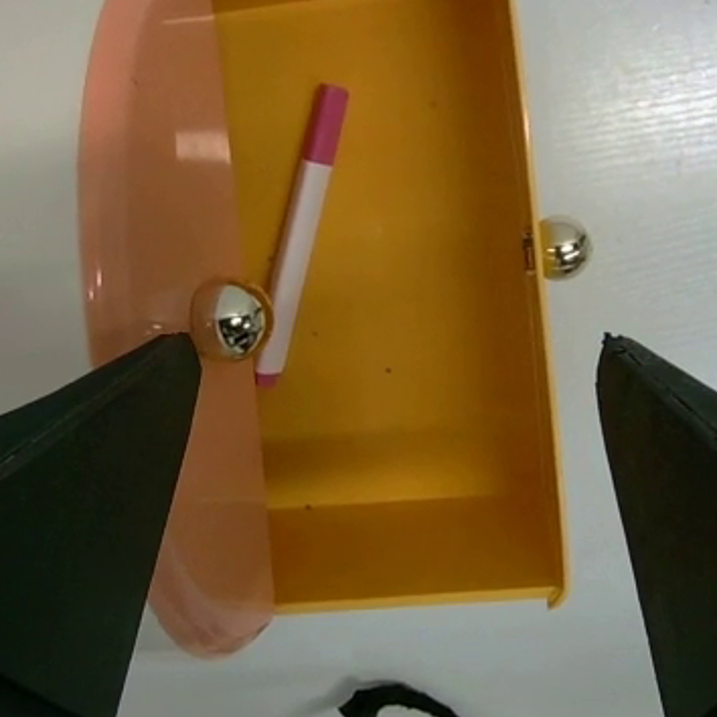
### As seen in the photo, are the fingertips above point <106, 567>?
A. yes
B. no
A

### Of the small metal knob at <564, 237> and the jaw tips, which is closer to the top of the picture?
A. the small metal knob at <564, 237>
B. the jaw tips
A

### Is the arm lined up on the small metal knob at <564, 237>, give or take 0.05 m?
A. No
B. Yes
A

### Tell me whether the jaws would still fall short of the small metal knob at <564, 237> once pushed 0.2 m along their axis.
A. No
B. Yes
A

